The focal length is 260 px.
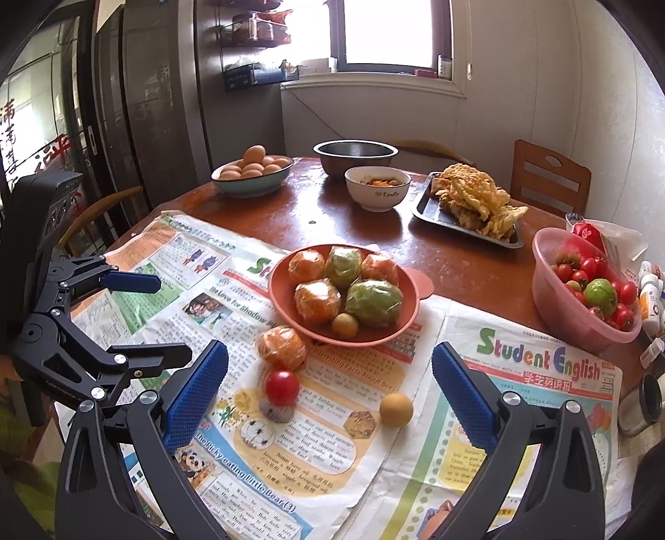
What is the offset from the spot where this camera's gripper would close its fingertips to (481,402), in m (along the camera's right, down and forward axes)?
(0.050, 0.007, -0.062)

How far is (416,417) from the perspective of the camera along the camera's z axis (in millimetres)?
171

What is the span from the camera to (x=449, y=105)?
2.876 feet

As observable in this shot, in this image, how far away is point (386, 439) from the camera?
16.0 cm

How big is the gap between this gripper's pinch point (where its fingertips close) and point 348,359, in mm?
97

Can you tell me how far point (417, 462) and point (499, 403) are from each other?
126mm

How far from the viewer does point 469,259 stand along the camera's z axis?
1.068 ft

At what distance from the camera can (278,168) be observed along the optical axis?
48.6 cm

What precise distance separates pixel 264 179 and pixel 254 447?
0.440m

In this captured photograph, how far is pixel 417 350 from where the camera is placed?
0.220 meters

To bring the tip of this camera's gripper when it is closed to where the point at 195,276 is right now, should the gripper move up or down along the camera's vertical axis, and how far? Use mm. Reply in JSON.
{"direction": "up", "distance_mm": 33}

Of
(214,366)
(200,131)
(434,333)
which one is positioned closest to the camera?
(214,366)

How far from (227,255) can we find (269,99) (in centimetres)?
104.7

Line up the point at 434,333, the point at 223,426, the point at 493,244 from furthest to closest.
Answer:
the point at 493,244
the point at 434,333
the point at 223,426

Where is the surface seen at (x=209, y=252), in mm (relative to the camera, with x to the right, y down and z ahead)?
(-175, -31, 342)

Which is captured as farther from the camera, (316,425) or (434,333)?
(434,333)

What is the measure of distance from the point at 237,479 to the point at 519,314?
0.332m

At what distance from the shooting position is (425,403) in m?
0.180

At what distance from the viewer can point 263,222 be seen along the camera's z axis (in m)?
0.411

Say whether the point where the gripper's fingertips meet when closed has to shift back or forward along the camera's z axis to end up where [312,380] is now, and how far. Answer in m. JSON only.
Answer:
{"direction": "forward", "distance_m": 0.073}

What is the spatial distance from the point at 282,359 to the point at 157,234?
0.382 meters

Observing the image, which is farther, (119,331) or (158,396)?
(119,331)

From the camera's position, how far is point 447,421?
0.544ft

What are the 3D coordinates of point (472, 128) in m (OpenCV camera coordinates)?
(0.658, -0.671, 0.901)

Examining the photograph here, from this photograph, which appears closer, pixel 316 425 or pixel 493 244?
pixel 316 425

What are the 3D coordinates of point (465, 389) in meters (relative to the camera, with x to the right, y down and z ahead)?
(0.050, 0.042, 0.078)

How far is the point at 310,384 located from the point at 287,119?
132.8 cm
